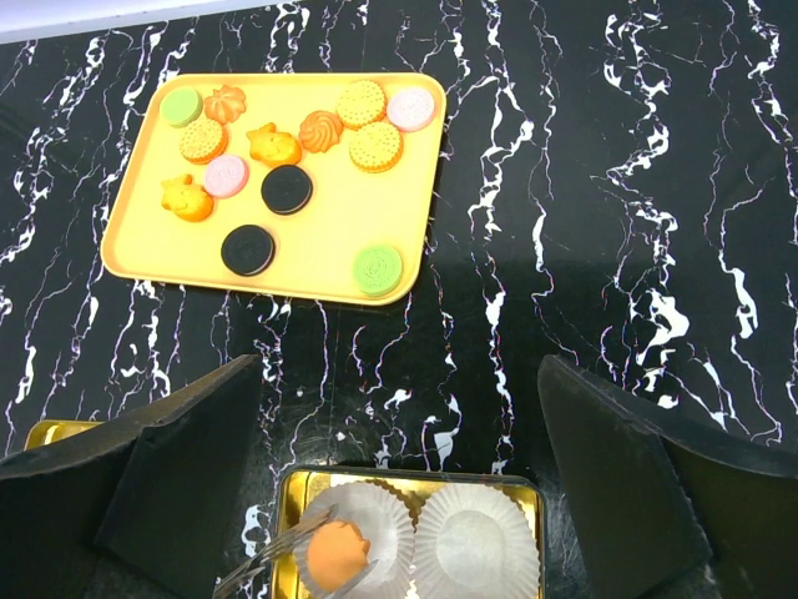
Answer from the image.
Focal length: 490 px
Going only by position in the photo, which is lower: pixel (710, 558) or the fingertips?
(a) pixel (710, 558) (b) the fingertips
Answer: a
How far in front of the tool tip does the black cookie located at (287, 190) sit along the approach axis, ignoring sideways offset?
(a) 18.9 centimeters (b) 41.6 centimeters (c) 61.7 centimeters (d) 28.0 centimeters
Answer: d
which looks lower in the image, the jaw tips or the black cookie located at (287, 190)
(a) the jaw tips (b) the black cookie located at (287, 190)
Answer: a
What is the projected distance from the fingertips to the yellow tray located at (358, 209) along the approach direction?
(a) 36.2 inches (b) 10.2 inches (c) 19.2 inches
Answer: b
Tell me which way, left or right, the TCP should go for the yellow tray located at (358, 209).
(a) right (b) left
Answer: b
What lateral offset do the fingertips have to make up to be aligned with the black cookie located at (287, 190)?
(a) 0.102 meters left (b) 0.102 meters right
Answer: a
